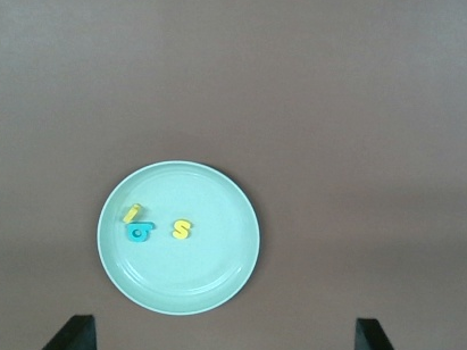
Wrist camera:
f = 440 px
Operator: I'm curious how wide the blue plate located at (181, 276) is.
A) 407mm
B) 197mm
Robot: B
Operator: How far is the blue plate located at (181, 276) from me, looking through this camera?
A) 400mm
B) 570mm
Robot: B
